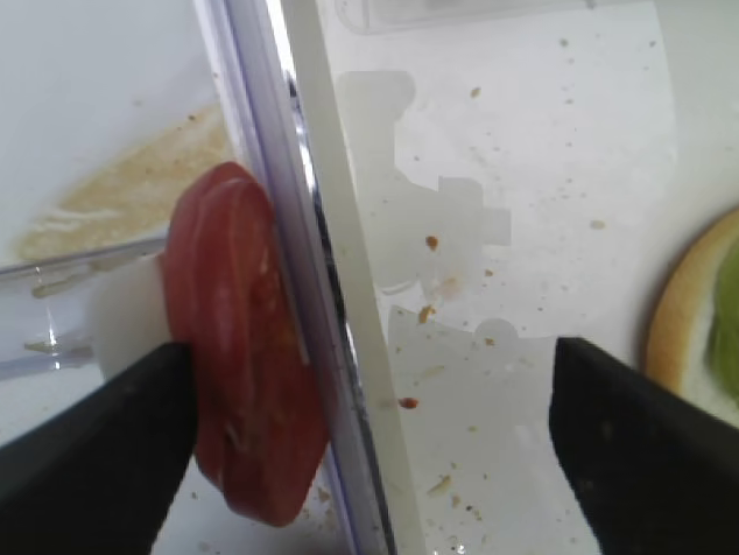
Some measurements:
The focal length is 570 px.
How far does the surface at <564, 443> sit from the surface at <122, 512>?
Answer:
8 cm.
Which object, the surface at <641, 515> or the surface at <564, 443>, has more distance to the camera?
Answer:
The surface at <564, 443>.
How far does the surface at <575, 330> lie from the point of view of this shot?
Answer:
19 cm.
